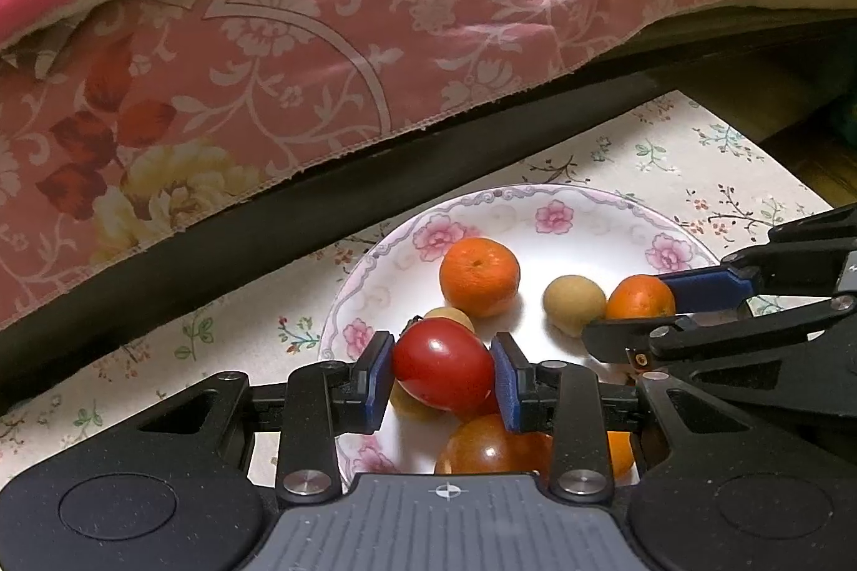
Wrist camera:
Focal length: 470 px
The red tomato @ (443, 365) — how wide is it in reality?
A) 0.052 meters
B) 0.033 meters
B)
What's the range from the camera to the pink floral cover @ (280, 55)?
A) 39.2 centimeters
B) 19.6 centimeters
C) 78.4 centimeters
B)
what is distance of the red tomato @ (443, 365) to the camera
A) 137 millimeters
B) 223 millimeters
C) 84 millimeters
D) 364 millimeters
A)
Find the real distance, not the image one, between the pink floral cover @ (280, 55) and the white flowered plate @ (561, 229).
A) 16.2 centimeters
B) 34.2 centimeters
A)
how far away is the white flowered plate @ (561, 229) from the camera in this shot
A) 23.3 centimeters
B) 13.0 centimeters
A)
